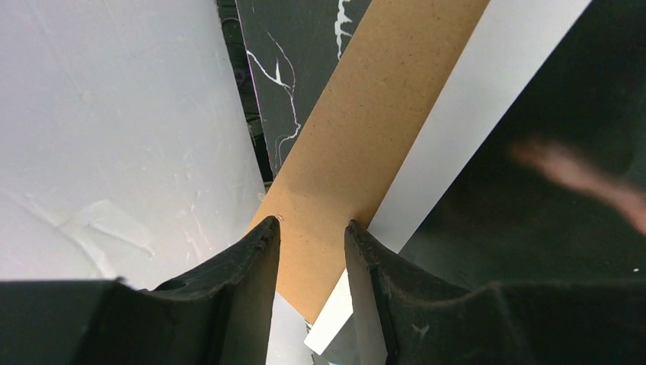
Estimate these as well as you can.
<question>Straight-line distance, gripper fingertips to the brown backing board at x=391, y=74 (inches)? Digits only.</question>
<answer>3.0</answer>
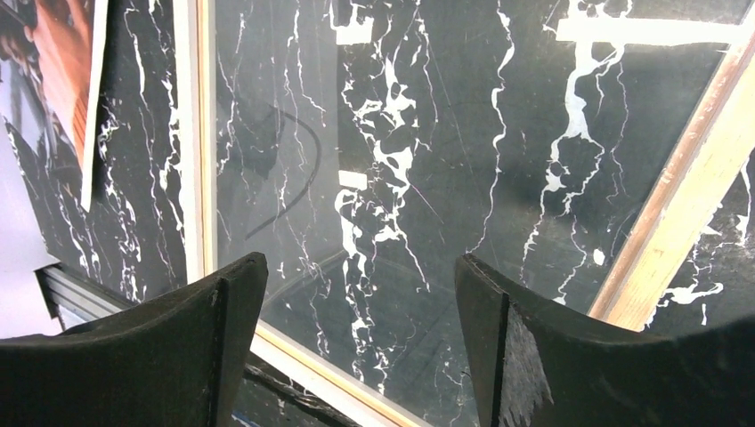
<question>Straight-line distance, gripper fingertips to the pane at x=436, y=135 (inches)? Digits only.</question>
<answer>4.2</answer>
